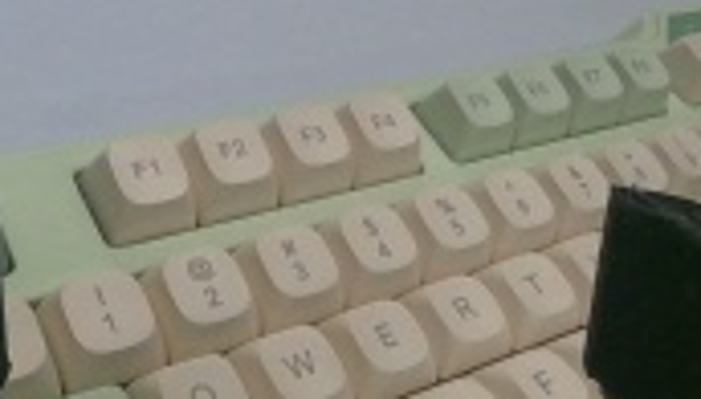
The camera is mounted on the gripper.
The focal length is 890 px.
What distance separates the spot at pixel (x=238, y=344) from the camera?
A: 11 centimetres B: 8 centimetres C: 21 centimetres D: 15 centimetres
D
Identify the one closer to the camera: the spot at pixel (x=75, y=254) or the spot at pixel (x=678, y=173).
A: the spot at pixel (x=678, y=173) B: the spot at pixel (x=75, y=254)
B
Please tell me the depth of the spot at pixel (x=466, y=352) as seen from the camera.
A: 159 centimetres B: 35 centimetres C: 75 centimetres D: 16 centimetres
D
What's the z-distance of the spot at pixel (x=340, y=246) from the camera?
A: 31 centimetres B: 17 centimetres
B
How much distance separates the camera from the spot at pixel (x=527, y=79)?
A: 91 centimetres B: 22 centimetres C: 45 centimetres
B
